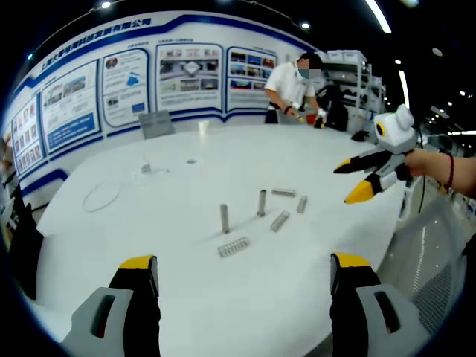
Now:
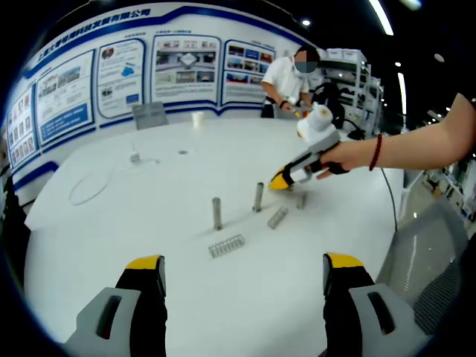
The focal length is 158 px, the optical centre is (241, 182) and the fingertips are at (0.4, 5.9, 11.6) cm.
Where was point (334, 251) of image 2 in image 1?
[340, 250]
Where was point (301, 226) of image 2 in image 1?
[302, 228]
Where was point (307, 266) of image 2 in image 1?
[308, 264]
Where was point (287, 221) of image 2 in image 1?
[289, 224]
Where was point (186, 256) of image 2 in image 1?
[196, 257]
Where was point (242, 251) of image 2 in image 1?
[248, 252]
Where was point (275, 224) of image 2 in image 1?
[277, 227]
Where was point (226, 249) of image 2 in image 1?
[233, 250]
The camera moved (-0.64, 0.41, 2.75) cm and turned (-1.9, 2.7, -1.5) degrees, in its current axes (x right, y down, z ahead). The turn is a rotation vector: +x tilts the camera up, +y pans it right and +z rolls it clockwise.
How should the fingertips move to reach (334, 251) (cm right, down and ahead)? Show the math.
Match in image 1: (340, 250)
Lens distortion: too large to triangulate
Depth by eye ~ 21.0 cm
Right of the camera ~ 15.2 cm
Down from the camera ~ 11.2 cm
From the fingertips = (right, down, depth) - fingertips = (15.2, 11.2, 21.0) - (0.4, 5.9, 11.6) = (14.8, 5.3, 9.4) cm
Would the fingertips close on that exact spot? no
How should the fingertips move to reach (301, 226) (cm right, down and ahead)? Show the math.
Match in image 1: (302, 228)
Lens distortion: small
Corrected for the turn = (302, 228) rotated by (1.9, -2.7, 1.5) degrees = (292, 223)
Parallax in x = 292 - 301 = -9 px, too small to triangulate
Depth by eye ~ 26.0 cm
Right of the camera ~ 10.6 cm
Down from the camera ~ 7.8 cm
From the fingertips = (right, down, depth) - fingertips = (10.6, 7.8, 26.0) - (0.4, 5.9, 11.6) = (10.2, 1.9, 14.4) cm
Would the fingertips close on that exact spot? no
